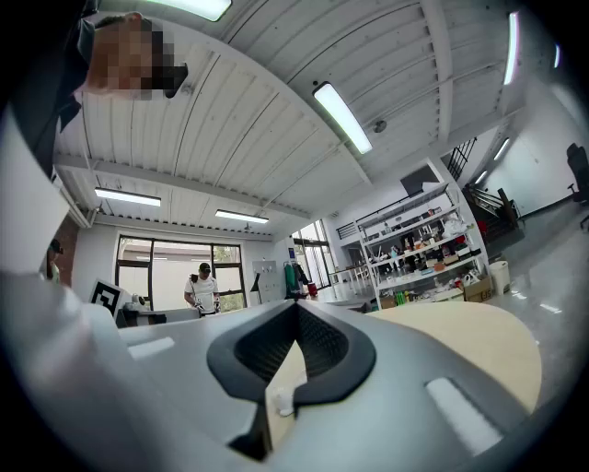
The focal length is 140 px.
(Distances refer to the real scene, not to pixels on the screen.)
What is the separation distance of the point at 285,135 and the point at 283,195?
1.365 meters

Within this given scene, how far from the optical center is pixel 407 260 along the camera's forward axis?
4235 mm

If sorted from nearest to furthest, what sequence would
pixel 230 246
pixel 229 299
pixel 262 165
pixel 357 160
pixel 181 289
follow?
1. pixel 262 165
2. pixel 357 160
3. pixel 181 289
4. pixel 229 299
5. pixel 230 246

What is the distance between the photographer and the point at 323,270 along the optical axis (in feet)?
16.334

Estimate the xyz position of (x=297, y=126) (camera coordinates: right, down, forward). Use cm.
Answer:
(-1.5, -132.1, 147.6)

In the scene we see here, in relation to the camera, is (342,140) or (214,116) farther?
(342,140)

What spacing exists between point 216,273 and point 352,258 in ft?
15.644

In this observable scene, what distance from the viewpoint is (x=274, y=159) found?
1896 mm

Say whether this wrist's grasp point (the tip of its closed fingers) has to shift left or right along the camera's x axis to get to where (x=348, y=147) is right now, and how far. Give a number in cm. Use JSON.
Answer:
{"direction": "right", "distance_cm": 77.8}

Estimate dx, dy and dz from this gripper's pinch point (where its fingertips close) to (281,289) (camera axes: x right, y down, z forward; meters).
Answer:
(-0.537, 1.657, 3.954)

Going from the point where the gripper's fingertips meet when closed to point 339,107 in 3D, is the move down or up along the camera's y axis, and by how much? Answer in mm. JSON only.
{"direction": "up", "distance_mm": 1271}

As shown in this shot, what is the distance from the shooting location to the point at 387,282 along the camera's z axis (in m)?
2.094

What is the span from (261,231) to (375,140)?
3.711m

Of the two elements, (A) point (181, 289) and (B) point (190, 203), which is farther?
(A) point (181, 289)

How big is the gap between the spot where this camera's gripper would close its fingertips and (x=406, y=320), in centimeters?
83.3

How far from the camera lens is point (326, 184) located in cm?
276.5

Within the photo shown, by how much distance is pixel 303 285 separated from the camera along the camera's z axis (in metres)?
4.566

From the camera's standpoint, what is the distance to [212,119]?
3.651 ft

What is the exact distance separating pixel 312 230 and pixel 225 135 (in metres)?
4.111

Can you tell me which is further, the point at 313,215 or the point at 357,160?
the point at 313,215

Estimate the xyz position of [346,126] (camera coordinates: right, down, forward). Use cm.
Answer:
(52.5, -117.6, 126.9)

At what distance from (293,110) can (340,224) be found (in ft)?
14.978

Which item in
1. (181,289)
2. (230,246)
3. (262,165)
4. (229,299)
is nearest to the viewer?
(262,165)

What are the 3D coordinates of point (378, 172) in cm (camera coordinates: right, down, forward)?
(172.3, -130.4, 262.2)

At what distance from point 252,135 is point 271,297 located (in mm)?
3743

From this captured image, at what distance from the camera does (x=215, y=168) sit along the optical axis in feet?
5.783

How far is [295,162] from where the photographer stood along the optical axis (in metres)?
2.055
